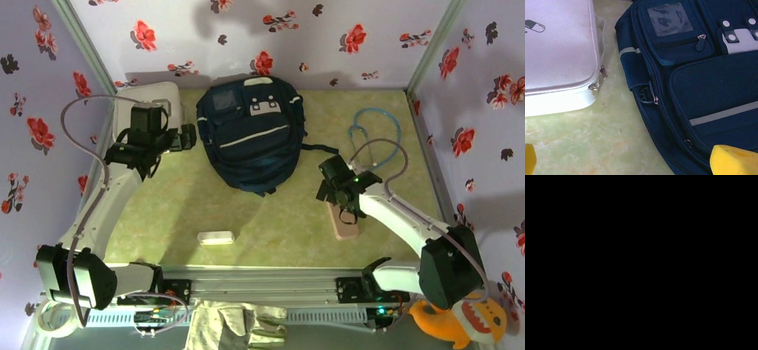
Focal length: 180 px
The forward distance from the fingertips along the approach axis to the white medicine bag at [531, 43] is 20.6 cm.
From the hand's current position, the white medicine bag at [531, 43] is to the left.
